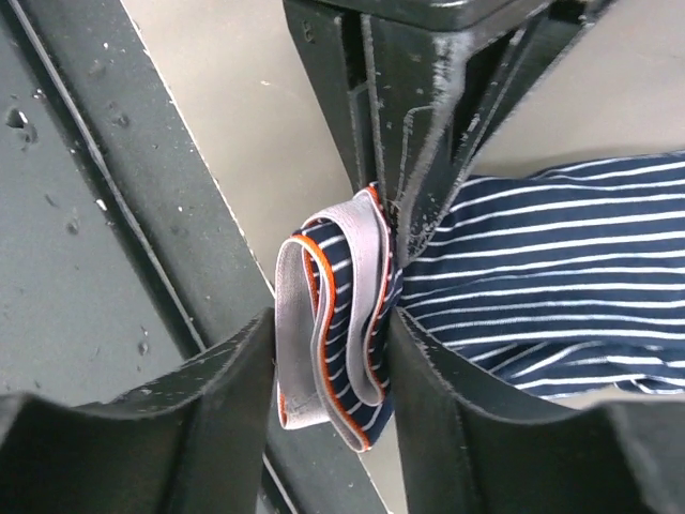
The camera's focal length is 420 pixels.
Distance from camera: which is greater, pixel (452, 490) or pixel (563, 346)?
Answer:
pixel (563, 346)
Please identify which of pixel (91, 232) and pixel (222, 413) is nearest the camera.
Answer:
pixel (222, 413)
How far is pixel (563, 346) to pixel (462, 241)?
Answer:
5.7 cm
